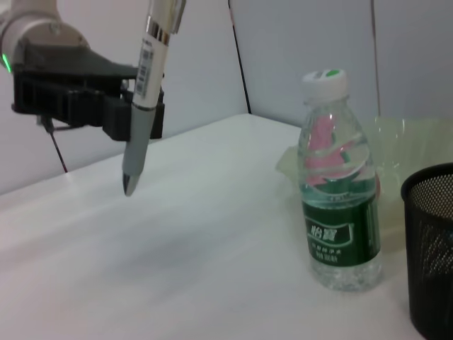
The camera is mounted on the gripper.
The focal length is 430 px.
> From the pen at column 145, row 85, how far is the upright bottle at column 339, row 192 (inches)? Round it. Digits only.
6
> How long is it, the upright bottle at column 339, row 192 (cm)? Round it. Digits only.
18
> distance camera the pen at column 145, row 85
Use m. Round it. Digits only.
0.30
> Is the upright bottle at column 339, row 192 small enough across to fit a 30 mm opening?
no
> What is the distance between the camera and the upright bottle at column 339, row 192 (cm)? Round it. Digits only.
32
